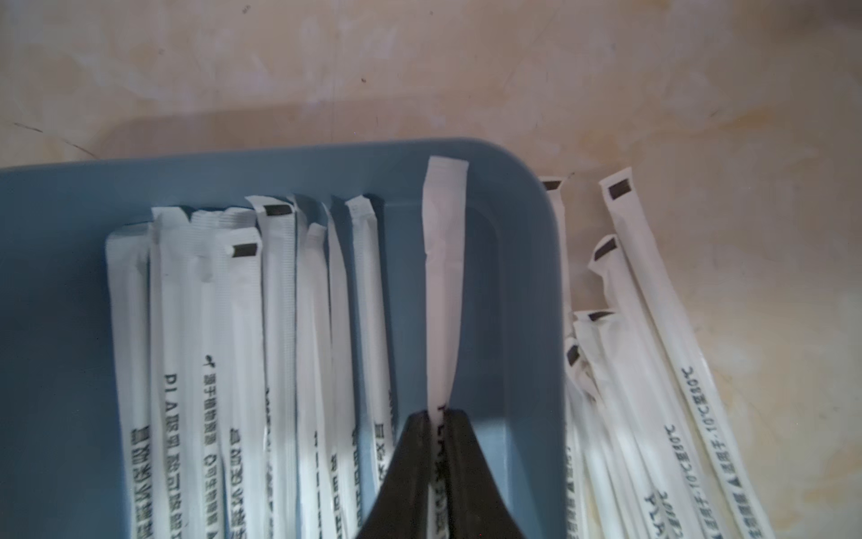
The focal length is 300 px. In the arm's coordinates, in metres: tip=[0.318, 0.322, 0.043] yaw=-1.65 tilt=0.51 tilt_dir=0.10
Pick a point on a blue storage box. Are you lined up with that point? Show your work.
Blue storage box: at (73, 403)
Spot straight below the gripper: (431, 439)
Offset right in the image ≈ -0.142 m
Offset up in the image ≈ 0.001 m
Image right, in the arm's axes = (cos(yaw), sin(yaw)) = (cos(-1.65), sin(-1.65)) = (-0.079, -0.997)
Image up, in the arm's axes = (-sin(yaw), cos(yaw)) = (0.997, -0.079)
Move = offset right × image right + offset up × image up = -0.142 × (-0.079, -0.997) + 0.001 × (0.997, -0.079) = (0.012, 0.141) m
New position = tip + move = (0.318, 0.322) + (0.012, 0.141) = (0.330, 0.463) m
Length of the move = √(0.012² + 0.141²) = 0.142 m
Lined up (within 0.02 m)? 0.142 ≥ 0.02, so no
